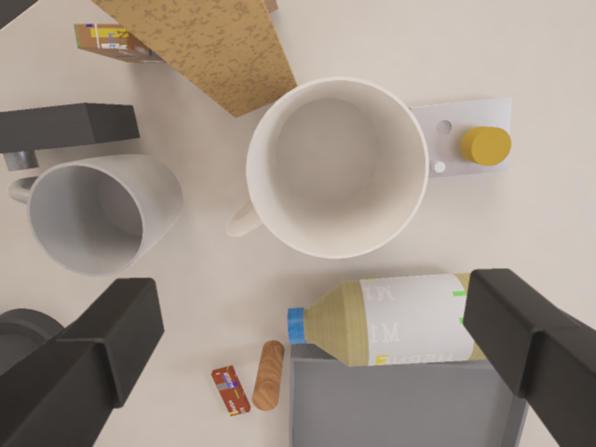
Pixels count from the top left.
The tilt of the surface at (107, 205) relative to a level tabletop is 1°.
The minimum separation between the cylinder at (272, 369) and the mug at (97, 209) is 142 millimeters.
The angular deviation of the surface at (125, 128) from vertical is 0°.
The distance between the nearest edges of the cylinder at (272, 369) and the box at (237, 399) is 35 millimeters.
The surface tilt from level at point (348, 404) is 0°.
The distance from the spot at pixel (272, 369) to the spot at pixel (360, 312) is 102 millimeters.
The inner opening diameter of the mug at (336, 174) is 92 millimeters.
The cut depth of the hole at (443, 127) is 3 millimeters.
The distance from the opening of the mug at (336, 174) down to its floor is 108 millimeters.
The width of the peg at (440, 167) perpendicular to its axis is 8 millimeters.
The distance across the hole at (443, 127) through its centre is 11 millimeters.
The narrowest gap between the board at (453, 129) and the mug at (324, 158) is 19 millimeters.
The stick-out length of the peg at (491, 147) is 19 millimeters.
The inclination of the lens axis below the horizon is 73°.
